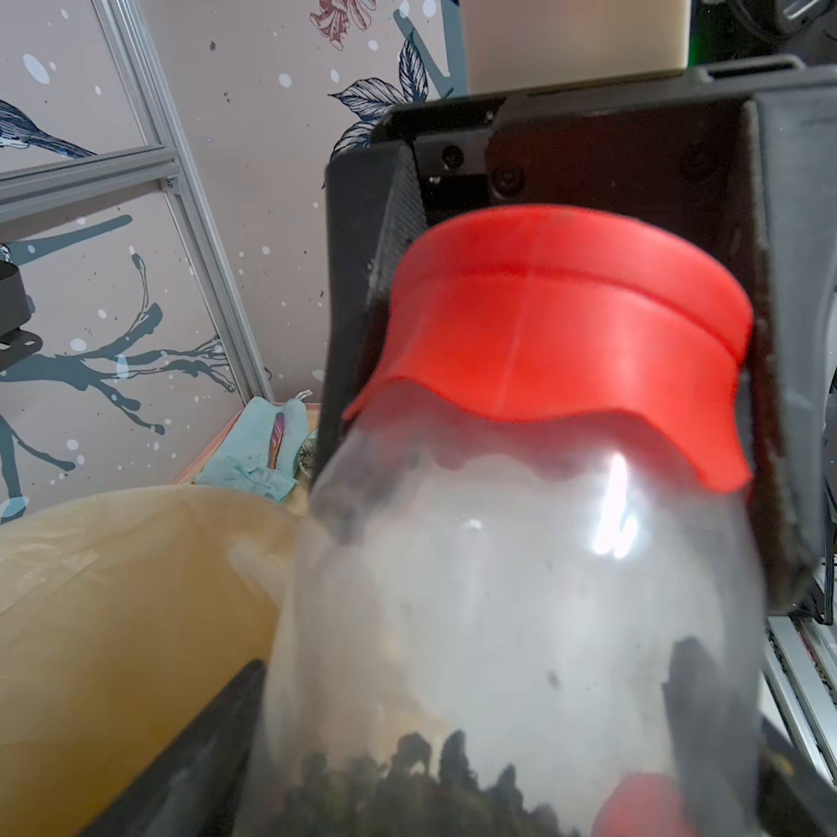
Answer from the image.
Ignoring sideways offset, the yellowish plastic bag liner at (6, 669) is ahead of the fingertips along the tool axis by 10 cm.
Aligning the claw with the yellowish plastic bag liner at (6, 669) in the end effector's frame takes 23 cm left and 13 cm down.
